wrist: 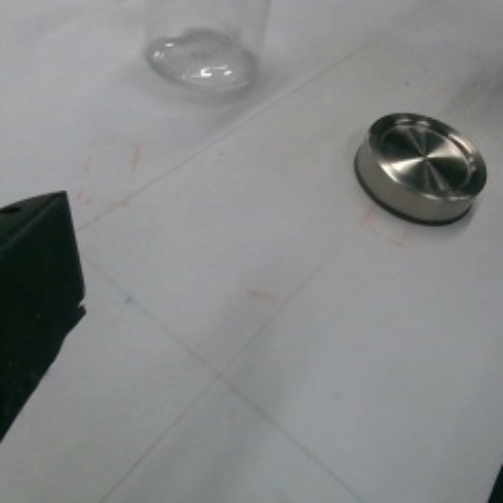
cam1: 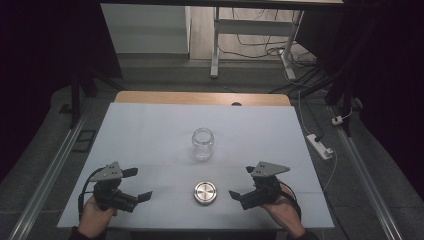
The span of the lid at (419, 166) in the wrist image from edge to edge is 7 cm.
